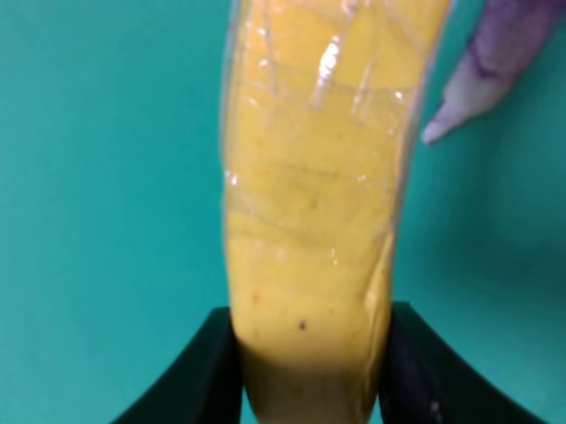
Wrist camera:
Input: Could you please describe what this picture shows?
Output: A black gripper is holding a long yellow object with small brown spots and a shiny, clear plastic-like covering above a teal surface, with a purple, pale-tipped object nearby.
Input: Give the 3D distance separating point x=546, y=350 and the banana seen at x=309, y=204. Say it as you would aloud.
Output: twenty-four centimetres
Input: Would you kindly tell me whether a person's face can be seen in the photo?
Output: No, it can't.
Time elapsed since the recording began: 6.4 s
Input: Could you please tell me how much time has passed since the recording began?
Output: 6.4 seconds have passed since the recording began.
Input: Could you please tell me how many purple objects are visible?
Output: One purple object.
